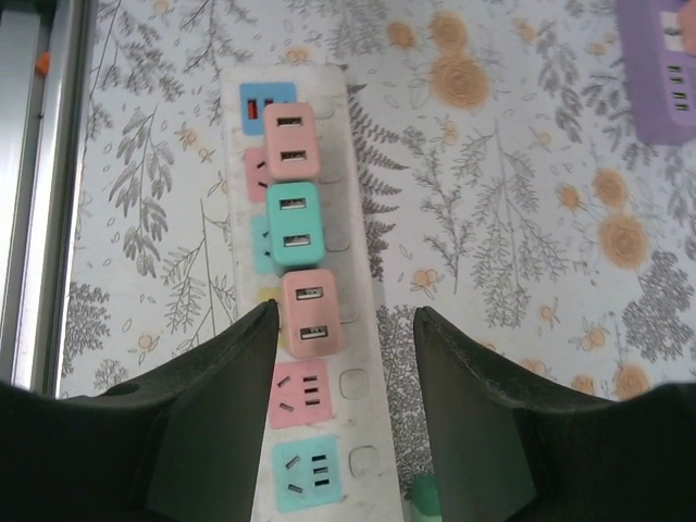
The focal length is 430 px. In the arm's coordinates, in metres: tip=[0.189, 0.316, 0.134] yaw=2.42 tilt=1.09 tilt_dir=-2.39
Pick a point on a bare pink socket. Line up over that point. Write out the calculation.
Bare pink socket: at (299, 394)
Spot straight below the gripper: (327, 322)
Gap right in the picture ≈ -0.008 m
Gap up in the picture ≈ -0.036 m
Picture right, in the arm's axes = (cos(yaw), sin(yaw)) = (cos(2.42), sin(2.42)) = (-0.751, 0.661)
Picture up, in the arm's axes = (-sin(yaw), cos(yaw)) = (-0.661, -0.751)
Move = gap right × picture right + gap up × picture up = -0.008 × (-0.751, 0.661) + (-0.036) × (-0.661, -0.751) = (0.030, 0.022) m
Goal = tip + move = (0.189, 0.316) + (0.030, 0.022) = (0.219, 0.338) m
Distance to move = √(0.030² + 0.022²) = 0.037 m
Lined up already (within 0.02 m)? 0.037 ≥ 0.02, so no
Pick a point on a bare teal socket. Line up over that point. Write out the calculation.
Bare teal socket: at (305, 473)
Spot straight below the gripper: (327, 322)
Gap right in the picture ≈ -0.004 m
Gap up in the picture ≈ -0.077 m
Picture right, in the arm's axes = (cos(yaw), sin(yaw)) = (cos(2.42), sin(2.42)) = (-0.751, 0.661)
Picture up, in the arm's axes = (-sin(yaw), cos(yaw)) = (-0.661, -0.751)
Move = gap right × picture right + gap up × picture up = -0.004 × (-0.751, 0.661) + (-0.077) × (-0.661, -0.751) = (0.054, 0.055) m
Goal = tip + move = (0.189, 0.316) + (0.054, 0.055) = (0.243, 0.371) m
Distance to move = √(0.054² + 0.055²) = 0.077 m
Lined up already (within 0.02 m)? 0.077 ≥ 0.02, so no
